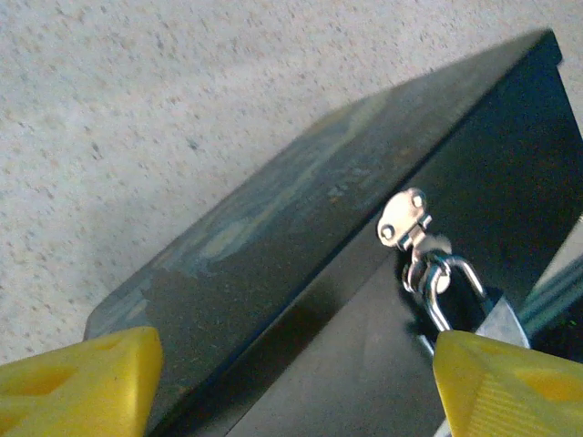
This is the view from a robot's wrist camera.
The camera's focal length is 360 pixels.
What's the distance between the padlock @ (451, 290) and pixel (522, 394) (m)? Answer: 0.067 m
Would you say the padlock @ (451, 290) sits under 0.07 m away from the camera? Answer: no
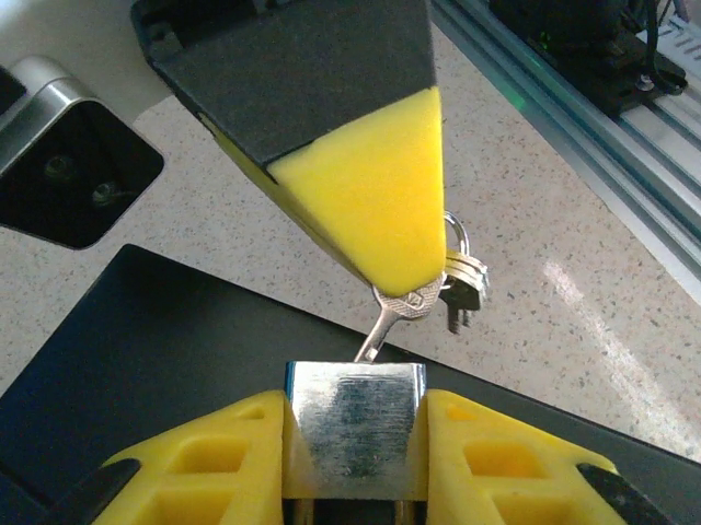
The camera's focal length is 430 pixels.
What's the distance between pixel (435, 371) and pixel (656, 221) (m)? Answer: 0.279 m
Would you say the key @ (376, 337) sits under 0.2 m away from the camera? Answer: yes
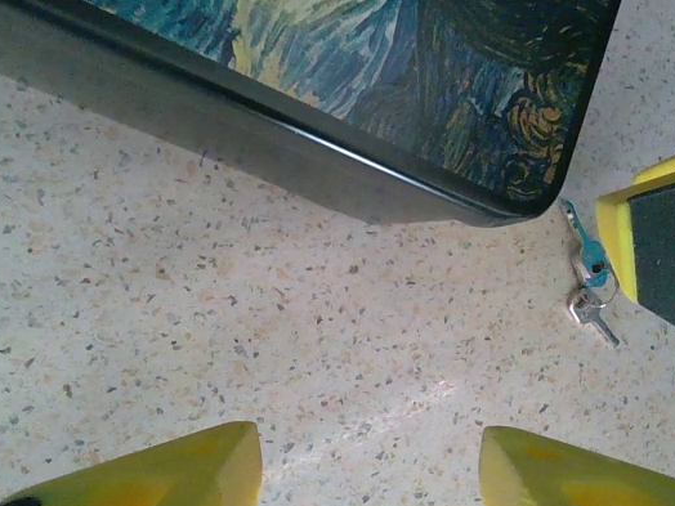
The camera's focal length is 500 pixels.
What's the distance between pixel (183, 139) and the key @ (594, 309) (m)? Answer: 0.190 m
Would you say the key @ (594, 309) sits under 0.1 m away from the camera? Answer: no
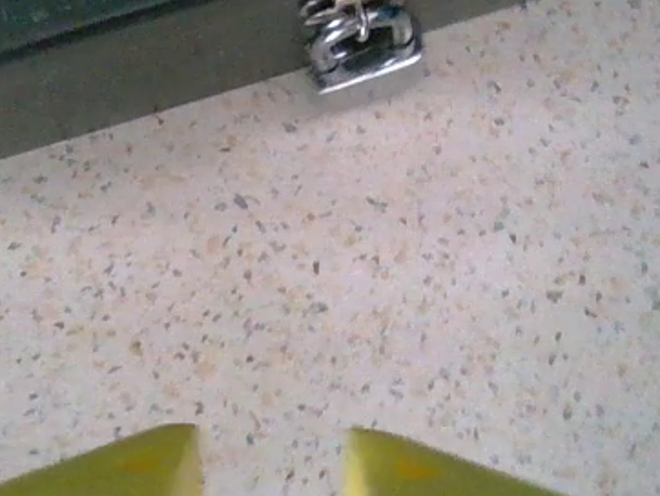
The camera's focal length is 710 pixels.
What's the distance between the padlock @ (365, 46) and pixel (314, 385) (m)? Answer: 0.098 m
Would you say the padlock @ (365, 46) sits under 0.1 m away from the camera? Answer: no
